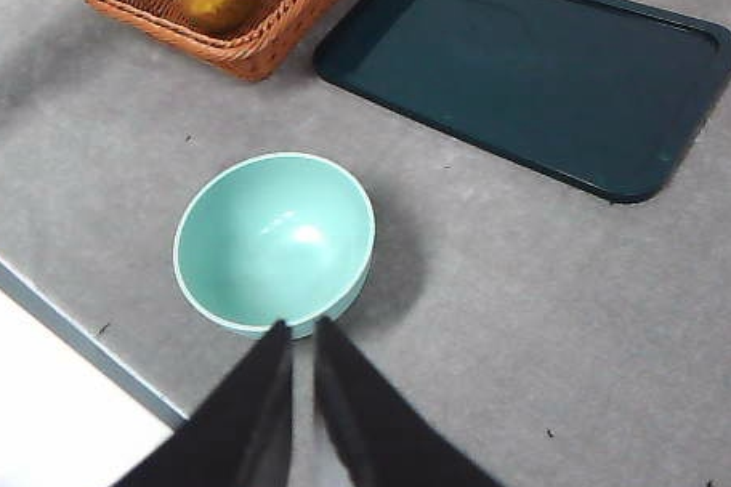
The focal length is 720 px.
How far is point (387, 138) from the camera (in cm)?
51.0
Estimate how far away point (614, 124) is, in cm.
47.3
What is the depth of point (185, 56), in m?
0.606
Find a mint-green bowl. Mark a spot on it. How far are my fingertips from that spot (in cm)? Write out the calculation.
Where the fingertips would meet: at (305, 343), depth ≈ 12.3 cm
Mint-green bowl: at (274, 236), depth ≈ 46.3 cm
Forward = object depth − fingertip depth = 46.3 − 12.3 = 34.0 cm
Right of the fingertips ≈ -1.7 cm
Down from the fingertips ≈ 1.3 cm
Total distance = √(forward² + right² + down²) = √(34.0² + (-1.7)² + 1.3²) = 34.1 cm
